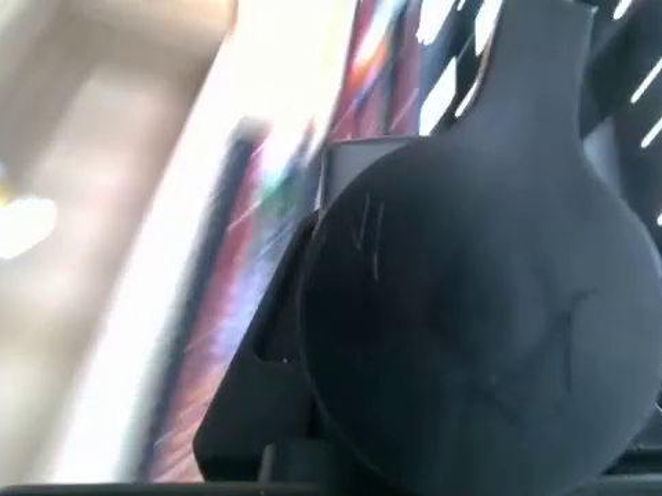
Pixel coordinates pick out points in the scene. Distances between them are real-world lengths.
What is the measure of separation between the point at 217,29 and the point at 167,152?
8.63 inches

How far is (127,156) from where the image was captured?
2.460 ft

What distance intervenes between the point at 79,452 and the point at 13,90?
0.466 m

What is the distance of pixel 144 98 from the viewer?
80.1 cm

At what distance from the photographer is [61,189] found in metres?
0.702

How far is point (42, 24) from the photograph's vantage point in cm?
62.8

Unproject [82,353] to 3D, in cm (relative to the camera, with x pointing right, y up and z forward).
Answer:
(-32.6, -13.9, 61.3)

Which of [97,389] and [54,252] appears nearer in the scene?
[97,389]

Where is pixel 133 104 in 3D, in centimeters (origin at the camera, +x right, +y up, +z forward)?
(-33.7, 24.8, 79.1)

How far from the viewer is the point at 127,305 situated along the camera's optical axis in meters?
0.499

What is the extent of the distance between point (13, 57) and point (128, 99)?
211 millimetres

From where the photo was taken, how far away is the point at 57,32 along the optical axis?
2.167 ft

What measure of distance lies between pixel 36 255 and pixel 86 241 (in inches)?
2.51

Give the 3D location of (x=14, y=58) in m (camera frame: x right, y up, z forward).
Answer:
(-0.400, 0.241, 0.594)

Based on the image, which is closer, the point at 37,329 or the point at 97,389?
the point at 97,389

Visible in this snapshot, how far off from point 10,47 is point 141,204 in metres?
0.250

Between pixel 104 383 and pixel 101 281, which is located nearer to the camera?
pixel 104 383

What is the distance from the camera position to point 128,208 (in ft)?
2.341

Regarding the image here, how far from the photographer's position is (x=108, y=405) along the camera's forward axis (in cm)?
45.5

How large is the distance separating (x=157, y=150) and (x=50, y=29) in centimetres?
21.2

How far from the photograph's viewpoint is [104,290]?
25.80 inches
